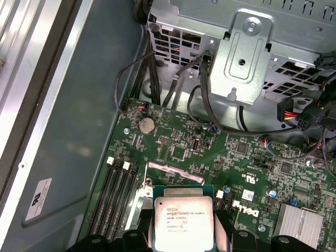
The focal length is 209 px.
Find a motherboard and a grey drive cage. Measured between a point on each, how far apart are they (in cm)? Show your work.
Motherboard: pixel (210, 153), depth: about 26.2 cm
Grey drive cage: pixel (247, 53), depth: about 18.9 cm
Difference in the image plane: about 10.1 cm
Depth difference = 26.2 - 18.9 = 7.3 cm
Distance = sqrt(difference in the image plane^2 + depth difference^2) = sqrt(10.1^2 + 7.3^2) = 12.5 cm
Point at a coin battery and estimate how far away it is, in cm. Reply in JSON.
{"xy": [147, 125], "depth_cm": 26.4}
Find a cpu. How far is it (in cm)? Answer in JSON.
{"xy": [183, 219], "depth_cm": 15.0}
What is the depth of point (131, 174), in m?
0.259
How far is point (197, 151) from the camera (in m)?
0.263
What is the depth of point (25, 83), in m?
0.306
